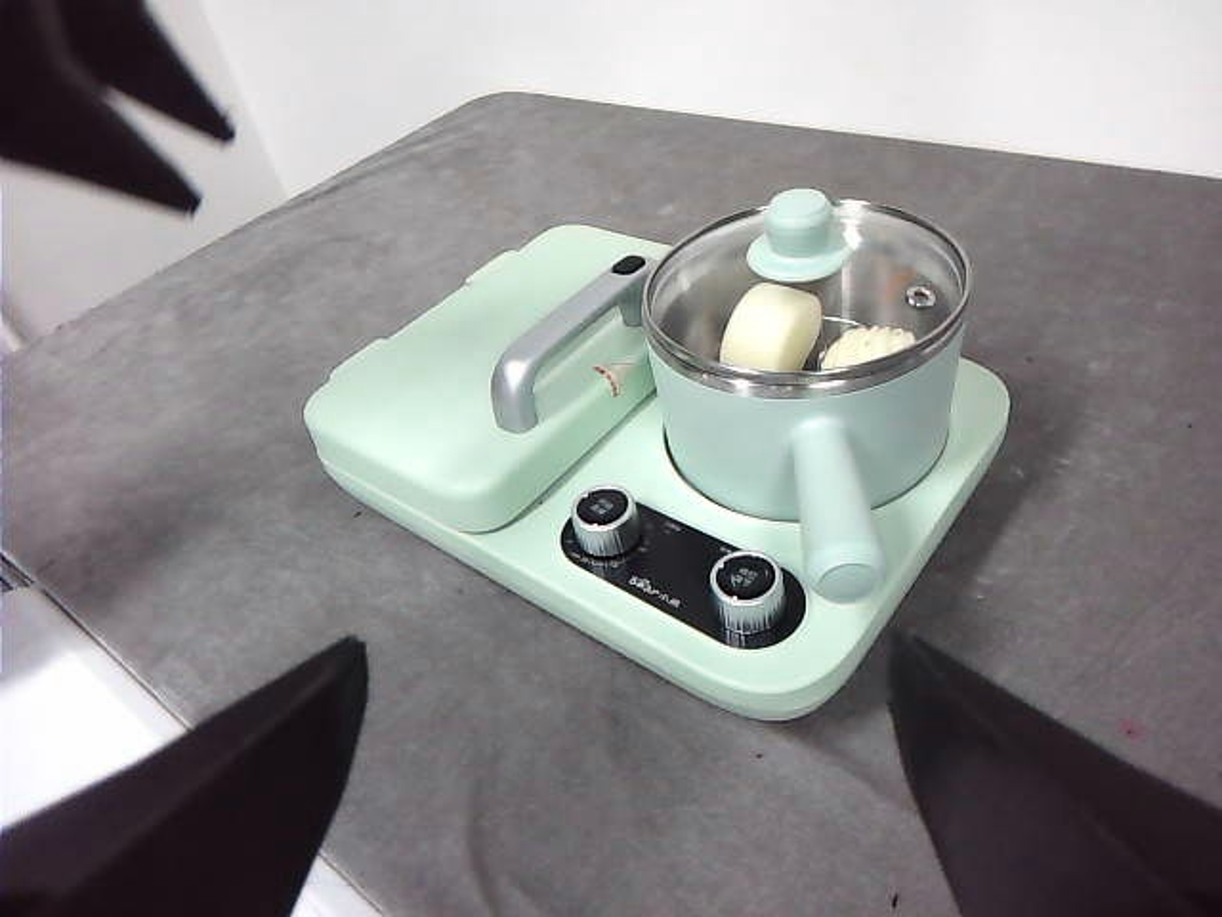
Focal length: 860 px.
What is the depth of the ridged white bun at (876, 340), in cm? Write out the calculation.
True span ≈ 4.3 cm
Endpoints: (821, 356), (909, 331)
Apparent span = √((909 − 821)² + (356 − 331)²) = 91 px
Depth = focal length × true span ÷ apparent span = 860 × 4.3 ÷ 91 = 40.6 cm
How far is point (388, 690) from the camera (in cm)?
46.2
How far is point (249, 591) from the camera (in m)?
0.534
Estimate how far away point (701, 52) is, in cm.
92.8
